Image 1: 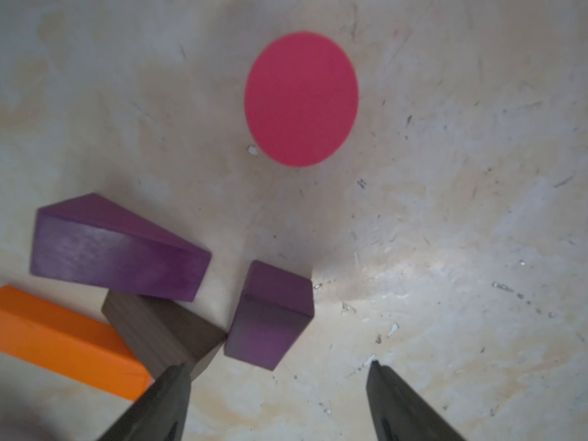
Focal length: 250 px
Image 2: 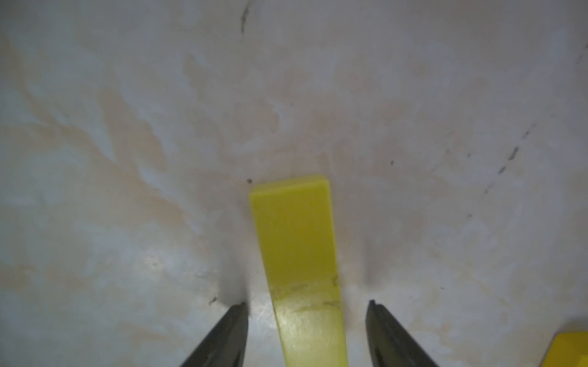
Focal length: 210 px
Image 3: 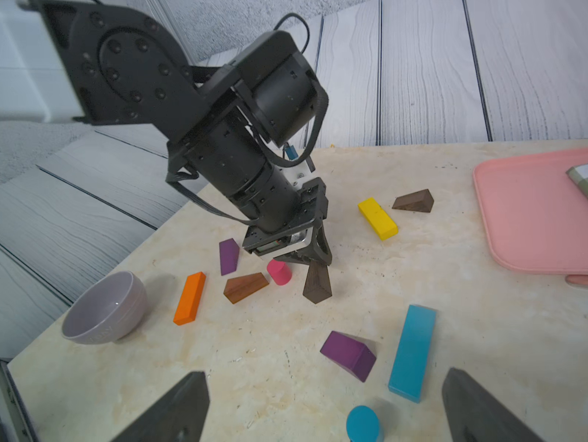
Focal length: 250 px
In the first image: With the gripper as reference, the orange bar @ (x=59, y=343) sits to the left.
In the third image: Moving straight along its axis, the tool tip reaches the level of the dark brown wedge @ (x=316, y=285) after 185 millimetres.
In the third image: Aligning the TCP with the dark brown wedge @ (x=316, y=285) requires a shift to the left.
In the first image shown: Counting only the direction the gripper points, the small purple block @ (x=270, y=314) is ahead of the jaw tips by 10 millimetres.
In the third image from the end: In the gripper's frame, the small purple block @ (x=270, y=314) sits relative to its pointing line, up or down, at 18 millimetres up.
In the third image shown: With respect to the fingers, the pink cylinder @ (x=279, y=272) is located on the left.
